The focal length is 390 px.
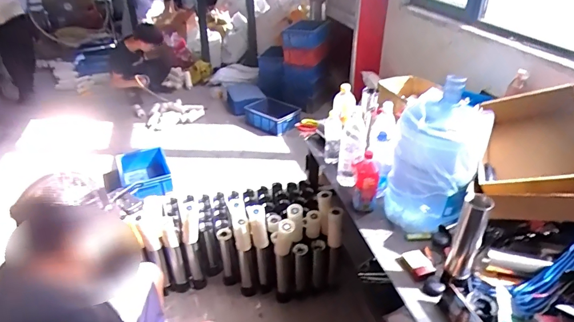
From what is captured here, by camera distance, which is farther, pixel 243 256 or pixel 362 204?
pixel 243 256

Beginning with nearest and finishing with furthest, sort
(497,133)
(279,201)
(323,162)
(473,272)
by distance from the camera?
(473,272) → (497,133) → (323,162) → (279,201)

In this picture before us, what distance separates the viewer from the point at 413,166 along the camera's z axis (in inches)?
49.66

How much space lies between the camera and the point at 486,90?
226.1cm

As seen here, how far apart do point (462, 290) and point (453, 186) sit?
0.308 meters

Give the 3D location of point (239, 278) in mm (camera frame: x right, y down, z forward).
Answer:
(-231, 576, 1927)

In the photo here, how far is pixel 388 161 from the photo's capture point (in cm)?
148.6

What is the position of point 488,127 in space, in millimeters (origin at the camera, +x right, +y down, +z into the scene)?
(615, -102, 1199)

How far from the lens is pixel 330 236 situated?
1.717 metres

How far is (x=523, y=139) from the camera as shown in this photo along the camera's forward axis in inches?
54.28

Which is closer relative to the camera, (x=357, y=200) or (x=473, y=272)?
(x=473, y=272)

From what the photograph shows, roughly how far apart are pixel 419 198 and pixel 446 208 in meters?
0.096

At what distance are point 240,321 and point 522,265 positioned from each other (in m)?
1.148

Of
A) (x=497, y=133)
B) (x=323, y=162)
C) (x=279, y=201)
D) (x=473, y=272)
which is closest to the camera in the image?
(x=473, y=272)

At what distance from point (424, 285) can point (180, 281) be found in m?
1.186

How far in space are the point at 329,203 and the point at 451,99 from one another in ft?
2.288

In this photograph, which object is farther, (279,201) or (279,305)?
(279,201)

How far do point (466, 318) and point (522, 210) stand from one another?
0.356 meters

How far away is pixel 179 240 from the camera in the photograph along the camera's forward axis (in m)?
1.814

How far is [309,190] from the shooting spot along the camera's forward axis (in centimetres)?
206.7

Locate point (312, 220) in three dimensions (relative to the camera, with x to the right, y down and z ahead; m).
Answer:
(0.113, 0.265, 1.741)

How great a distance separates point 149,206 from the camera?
1.677 metres

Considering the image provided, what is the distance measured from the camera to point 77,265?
4.243ft
